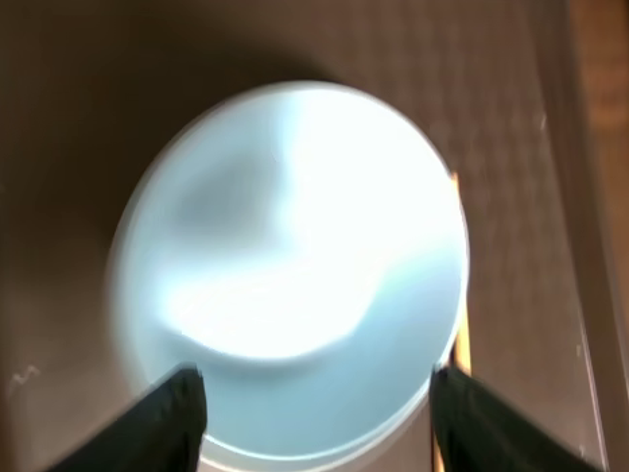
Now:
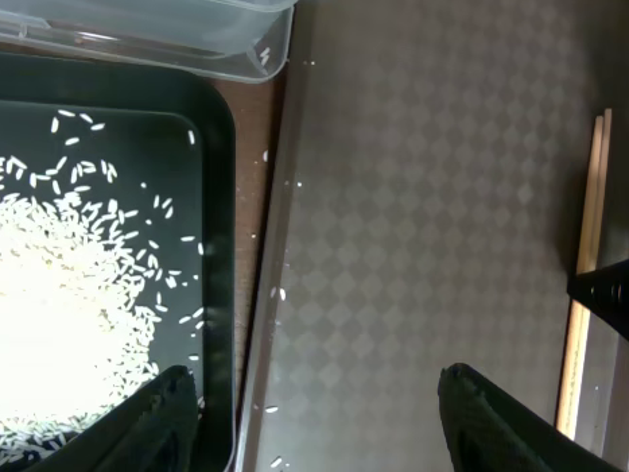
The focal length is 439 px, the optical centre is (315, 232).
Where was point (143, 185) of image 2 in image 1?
out of view
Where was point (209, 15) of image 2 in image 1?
out of view
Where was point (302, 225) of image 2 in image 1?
[44, 431]
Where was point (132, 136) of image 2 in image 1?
out of view
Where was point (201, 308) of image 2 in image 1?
out of view
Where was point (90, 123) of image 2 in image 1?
out of view
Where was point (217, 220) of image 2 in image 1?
out of view
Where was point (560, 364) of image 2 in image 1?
hidden
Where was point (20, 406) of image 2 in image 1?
out of view
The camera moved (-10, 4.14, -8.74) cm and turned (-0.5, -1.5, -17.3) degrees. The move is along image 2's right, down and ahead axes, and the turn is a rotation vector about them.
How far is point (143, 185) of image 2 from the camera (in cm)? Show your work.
Match in image 1: out of view, so can't triangulate
Depth ≈ 21.3 cm
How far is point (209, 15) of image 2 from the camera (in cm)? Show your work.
Match in image 1: out of view, so can't triangulate
Depth ≈ 18.1 cm
